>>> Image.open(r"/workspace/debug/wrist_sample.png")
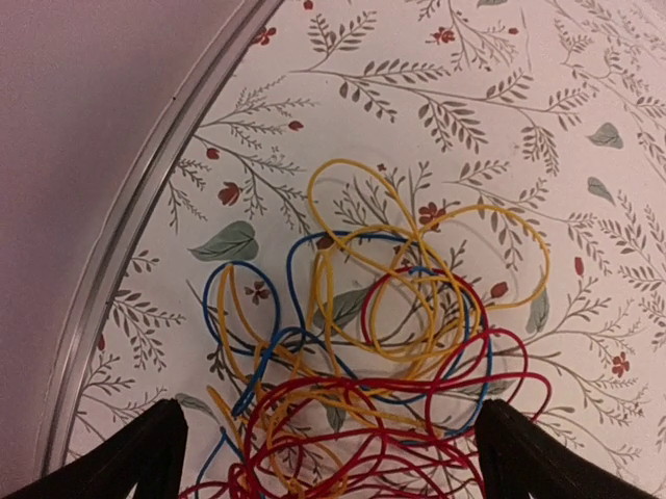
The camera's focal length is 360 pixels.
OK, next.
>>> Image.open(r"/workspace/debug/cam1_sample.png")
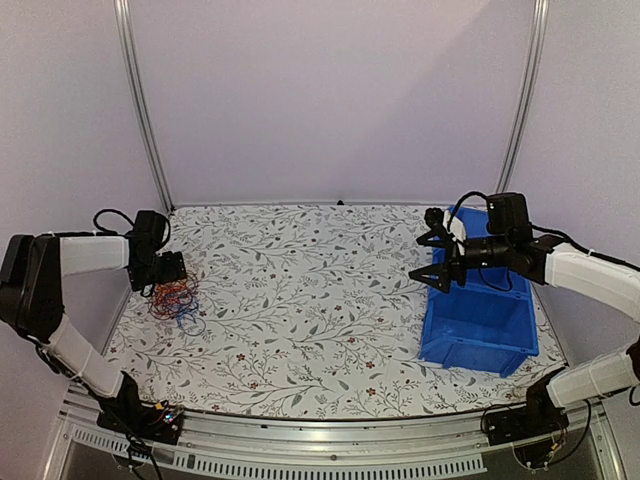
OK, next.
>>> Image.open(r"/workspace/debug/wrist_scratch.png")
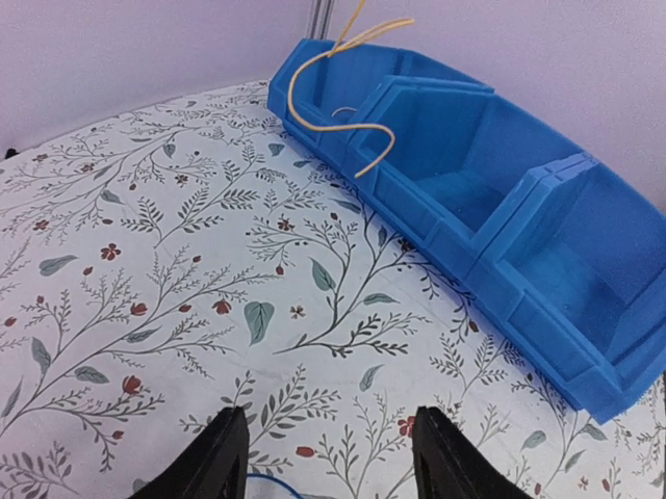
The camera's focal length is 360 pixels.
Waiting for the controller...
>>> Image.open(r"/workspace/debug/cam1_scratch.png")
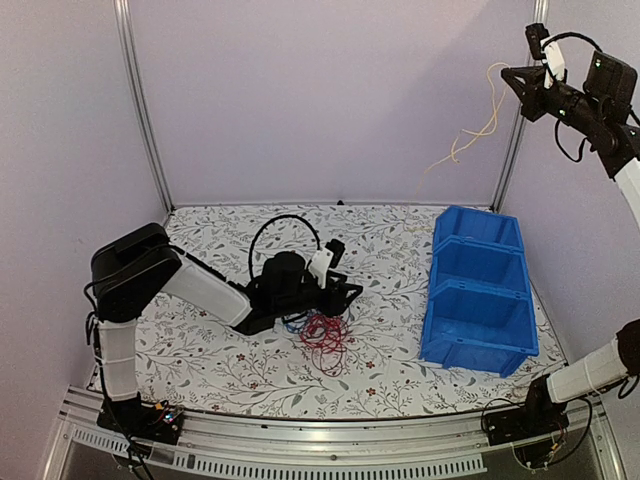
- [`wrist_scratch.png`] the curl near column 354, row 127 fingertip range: 25.8 cm
